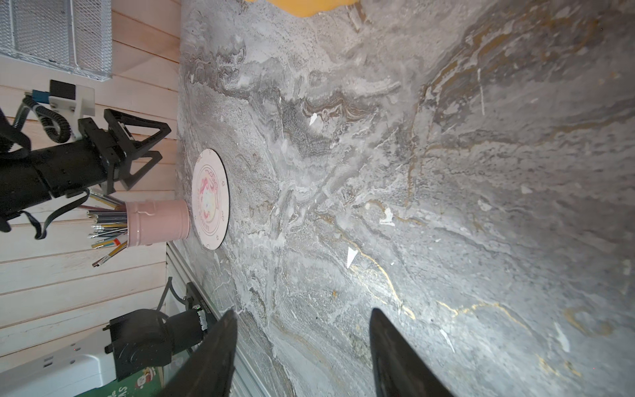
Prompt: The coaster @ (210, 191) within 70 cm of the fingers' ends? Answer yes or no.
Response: Yes.

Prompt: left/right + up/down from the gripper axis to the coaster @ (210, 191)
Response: Left by 18.8 cm and down by 9.5 cm.

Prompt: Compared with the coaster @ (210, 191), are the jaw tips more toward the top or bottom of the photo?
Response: Bottom.

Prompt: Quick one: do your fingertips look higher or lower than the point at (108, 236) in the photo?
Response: Lower.

